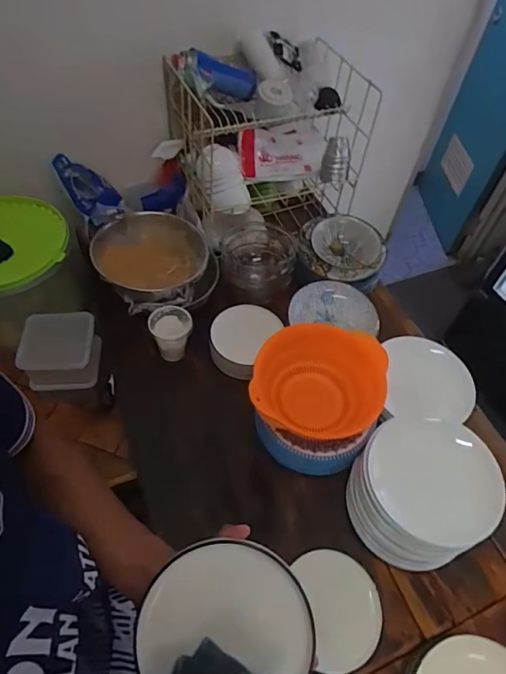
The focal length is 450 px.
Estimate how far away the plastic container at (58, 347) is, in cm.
94.5
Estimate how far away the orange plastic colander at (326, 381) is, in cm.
83.0
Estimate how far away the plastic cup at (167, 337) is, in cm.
95.6
